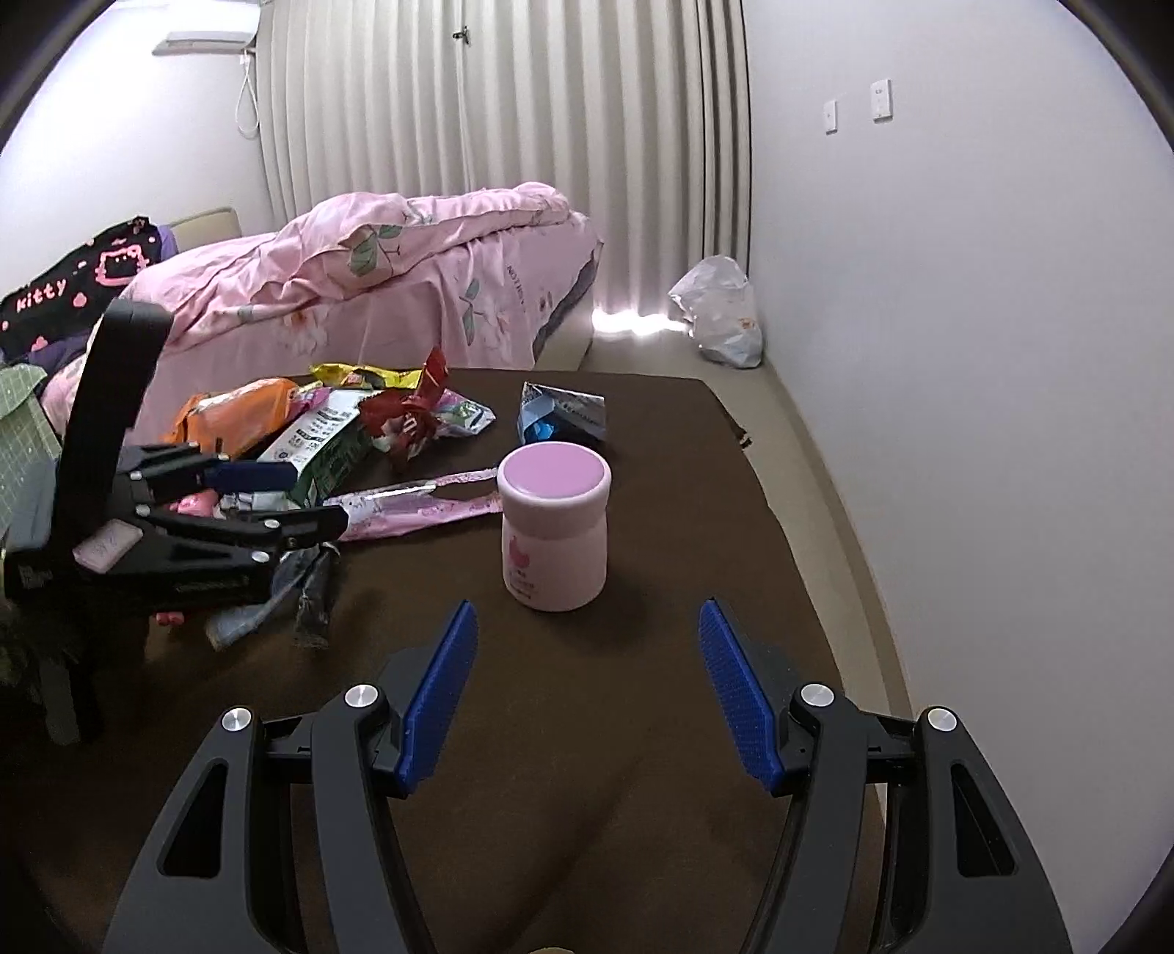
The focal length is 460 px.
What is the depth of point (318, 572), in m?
0.21
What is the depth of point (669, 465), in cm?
32.3
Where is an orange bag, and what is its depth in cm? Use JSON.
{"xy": [230, 422], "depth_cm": 23.5}
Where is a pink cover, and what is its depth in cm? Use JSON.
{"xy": [368, 279], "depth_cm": 43.6}
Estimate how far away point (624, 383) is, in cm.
43.8
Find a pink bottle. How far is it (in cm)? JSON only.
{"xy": [552, 485], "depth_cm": 18.7}
